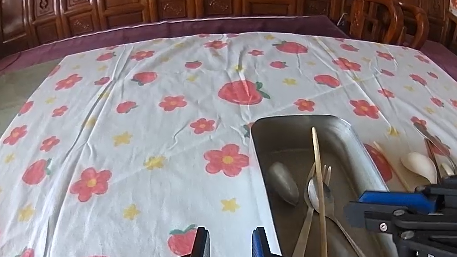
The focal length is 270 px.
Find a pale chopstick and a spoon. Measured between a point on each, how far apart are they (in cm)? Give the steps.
Pale chopstick: at (314, 137), depth ≈ 29.8 cm
Spoon: at (282, 183), depth ≈ 27.8 cm
Difference in the image plane ≈ 6.6 cm
Depth difference = 29.8 - 27.8 = 2.0 cm
Straight-line distance = sqrt(difference in the image plane^2 + depth difference^2) = sqrt(6.6^2 + 2.0^2) = 6.9 cm
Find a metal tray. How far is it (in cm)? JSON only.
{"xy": [282, 139], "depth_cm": 32.3}
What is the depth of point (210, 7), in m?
1.130
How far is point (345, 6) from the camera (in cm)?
101.7
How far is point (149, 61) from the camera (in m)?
0.541
